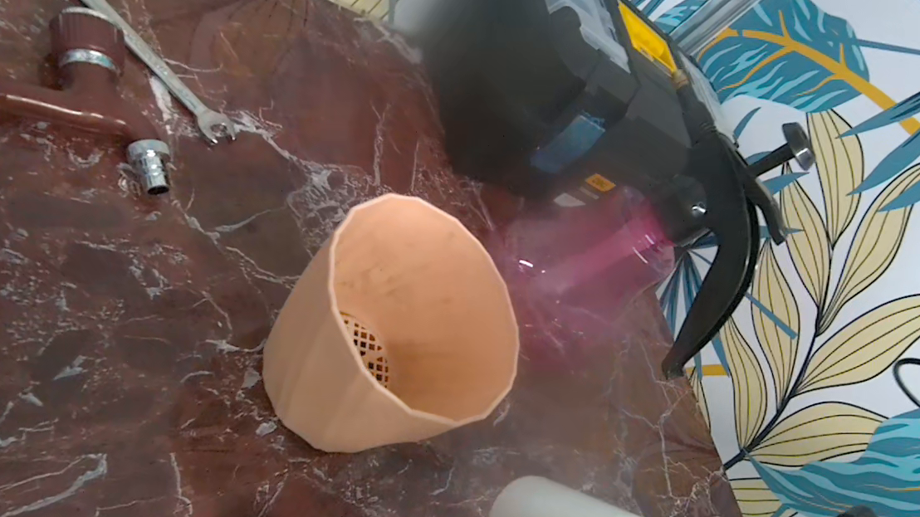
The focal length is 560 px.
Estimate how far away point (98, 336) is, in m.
0.31
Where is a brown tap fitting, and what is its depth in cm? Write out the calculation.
Position in the image: (88, 104)
Edge pixels: (49, 120), (96, 12)
Apparent size = sqrt((96 - 49)^2 + (120 - 12)^2) = 118 px
Real size: about 6.9 cm
Distance from the camera = focal length * real size / apparent size = 560 * 6.9 / 118 = 32.7 cm
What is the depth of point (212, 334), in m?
0.35
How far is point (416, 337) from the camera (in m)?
0.43
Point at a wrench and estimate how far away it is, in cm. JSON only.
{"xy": [216, 125], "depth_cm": 41.3}
